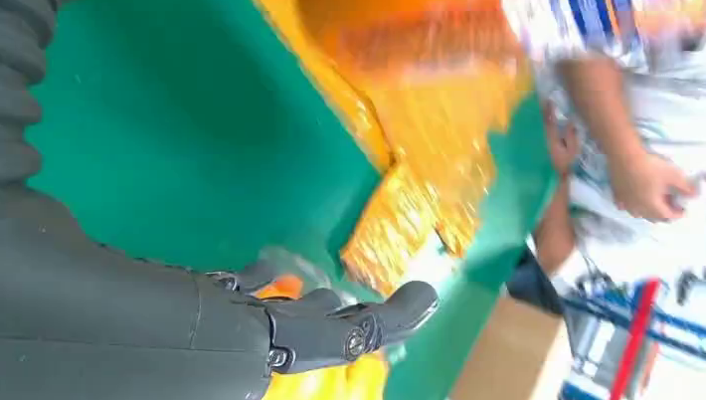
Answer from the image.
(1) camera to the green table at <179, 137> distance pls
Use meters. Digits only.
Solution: 0.271
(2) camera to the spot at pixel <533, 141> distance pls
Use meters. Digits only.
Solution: 0.721
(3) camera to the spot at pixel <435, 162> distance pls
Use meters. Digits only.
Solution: 0.503
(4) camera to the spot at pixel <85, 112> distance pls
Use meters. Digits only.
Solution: 0.225
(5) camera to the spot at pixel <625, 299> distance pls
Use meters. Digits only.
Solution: 2.176
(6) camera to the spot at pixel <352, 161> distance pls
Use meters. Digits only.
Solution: 0.410
